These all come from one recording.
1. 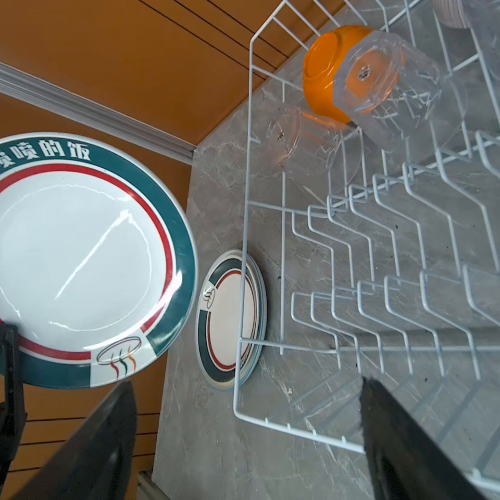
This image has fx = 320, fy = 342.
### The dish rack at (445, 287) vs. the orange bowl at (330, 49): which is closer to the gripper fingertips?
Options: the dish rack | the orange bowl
the dish rack

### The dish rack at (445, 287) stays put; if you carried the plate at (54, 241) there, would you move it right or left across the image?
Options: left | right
right

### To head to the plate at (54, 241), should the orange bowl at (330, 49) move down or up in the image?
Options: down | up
down

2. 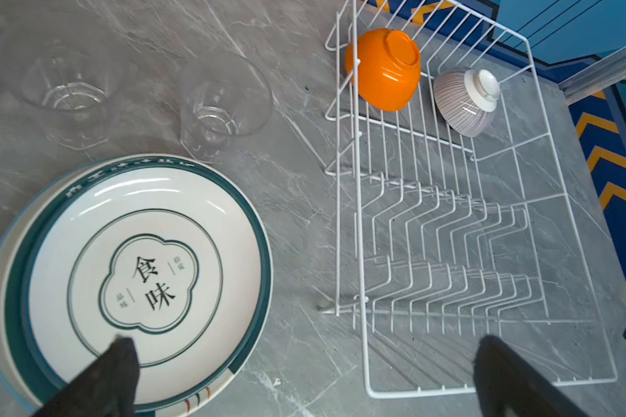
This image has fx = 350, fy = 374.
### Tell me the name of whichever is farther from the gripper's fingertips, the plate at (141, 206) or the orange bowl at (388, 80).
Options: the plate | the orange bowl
the orange bowl

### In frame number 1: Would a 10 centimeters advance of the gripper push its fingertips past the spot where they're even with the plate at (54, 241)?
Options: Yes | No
No

